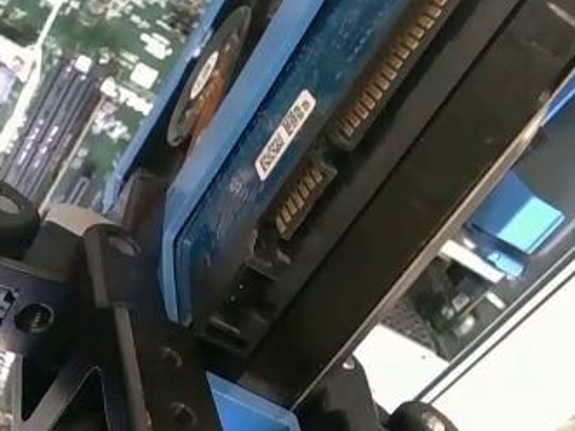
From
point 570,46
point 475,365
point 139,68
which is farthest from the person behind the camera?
point 139,68

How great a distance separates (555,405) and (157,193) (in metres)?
0.64

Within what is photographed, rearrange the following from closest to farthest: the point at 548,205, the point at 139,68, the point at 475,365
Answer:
the point at 548,205, the point at 475,365, the point at 139,68

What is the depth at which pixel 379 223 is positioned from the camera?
10.2cm

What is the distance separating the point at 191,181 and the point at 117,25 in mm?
324

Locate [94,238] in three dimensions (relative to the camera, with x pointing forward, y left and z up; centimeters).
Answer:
(11.2, 3.2, -0.4)

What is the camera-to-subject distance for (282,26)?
0.13m

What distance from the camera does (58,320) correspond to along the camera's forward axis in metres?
0.10

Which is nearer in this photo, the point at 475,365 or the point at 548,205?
the point at 548,205

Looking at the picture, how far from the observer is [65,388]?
0.10m

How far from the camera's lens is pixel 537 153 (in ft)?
1.36

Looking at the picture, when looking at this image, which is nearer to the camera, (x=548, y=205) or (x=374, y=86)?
(x=374, y=86)

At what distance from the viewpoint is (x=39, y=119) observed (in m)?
0.45

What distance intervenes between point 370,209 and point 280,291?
19mm

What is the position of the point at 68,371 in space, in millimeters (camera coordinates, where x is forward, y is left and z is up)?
(97, 32, -23)

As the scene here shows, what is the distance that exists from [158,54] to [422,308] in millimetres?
227

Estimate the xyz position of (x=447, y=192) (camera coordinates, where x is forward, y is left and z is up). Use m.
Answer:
(0.099, -0.021, 0.003)

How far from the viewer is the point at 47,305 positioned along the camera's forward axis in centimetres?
10.3

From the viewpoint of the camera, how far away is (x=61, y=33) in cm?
42.4

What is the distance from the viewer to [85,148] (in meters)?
0.46

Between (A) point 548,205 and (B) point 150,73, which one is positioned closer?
(A) point 548,205

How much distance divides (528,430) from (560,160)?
38.2cm
